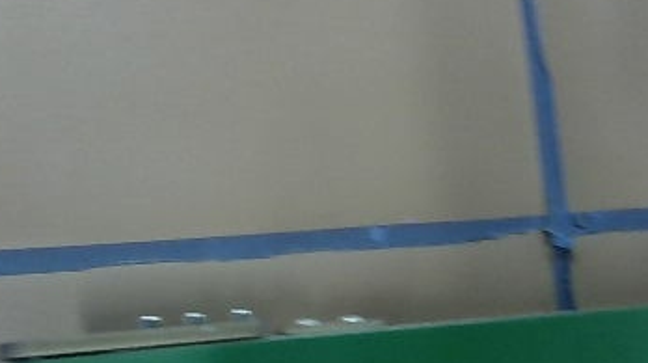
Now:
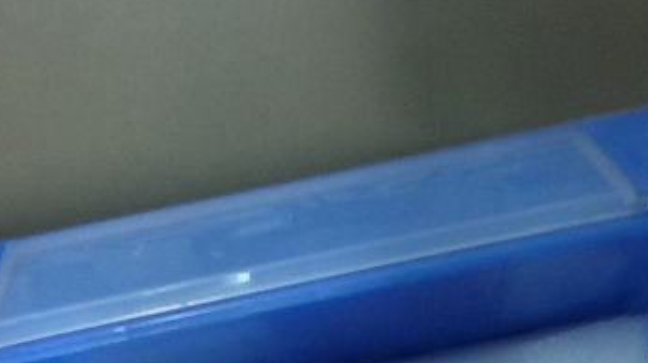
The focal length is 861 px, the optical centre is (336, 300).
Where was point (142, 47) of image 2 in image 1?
out of view
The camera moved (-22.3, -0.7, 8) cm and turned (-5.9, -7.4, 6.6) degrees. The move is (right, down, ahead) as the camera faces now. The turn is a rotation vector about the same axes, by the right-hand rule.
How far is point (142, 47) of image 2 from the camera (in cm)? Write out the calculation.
Same point in image 1: out of view, so can't triangulate
Estimated depth ≈ 26.4 cm
